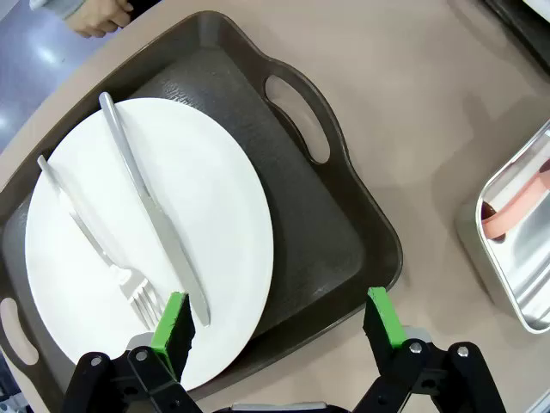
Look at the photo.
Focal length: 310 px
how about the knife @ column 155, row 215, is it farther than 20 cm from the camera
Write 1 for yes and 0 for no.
1
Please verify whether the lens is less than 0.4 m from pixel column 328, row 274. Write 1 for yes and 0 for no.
1
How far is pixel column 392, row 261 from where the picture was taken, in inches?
8.1 in
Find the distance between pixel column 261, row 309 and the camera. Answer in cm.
21.5 cm
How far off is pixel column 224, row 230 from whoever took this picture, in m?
0.229 m
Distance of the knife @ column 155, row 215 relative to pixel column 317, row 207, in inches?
5.1 in
